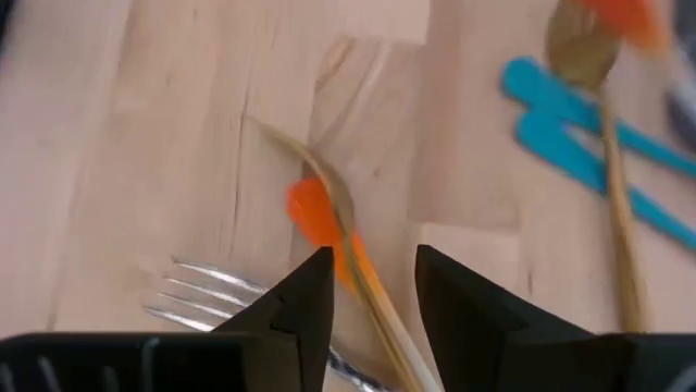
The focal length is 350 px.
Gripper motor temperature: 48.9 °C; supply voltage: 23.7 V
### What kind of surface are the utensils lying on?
A light wooden surface

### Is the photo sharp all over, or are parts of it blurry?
Parts of it are blurry, especially towards the top and right.

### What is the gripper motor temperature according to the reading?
The gripper motor temperature is 48.9 °C.

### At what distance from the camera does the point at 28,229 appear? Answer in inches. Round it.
6 inches

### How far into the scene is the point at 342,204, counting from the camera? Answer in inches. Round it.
6 inches

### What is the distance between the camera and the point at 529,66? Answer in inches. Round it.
6 inches

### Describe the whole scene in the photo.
Several utensils in silver, gold, orange and teal are scattered on a pale wooden surface. The black fingers of a gripper reach in from the bottom edge, close to a silver fork and a gold utensil lying over an orange one.

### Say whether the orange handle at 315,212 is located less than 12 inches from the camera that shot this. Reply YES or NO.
YES

